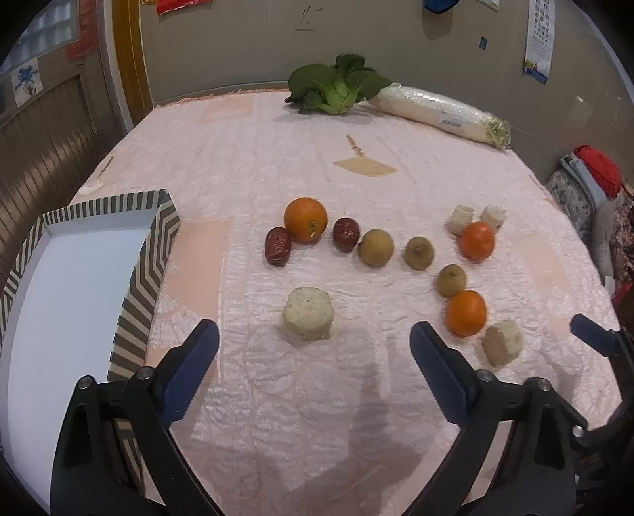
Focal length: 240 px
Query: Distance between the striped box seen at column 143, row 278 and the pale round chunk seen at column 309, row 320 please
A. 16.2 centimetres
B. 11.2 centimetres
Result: B.
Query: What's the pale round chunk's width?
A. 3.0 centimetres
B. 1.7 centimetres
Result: A.
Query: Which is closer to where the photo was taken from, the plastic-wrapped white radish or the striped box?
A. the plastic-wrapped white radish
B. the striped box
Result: B.
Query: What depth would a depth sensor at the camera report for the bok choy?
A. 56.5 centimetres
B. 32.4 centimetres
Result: B.
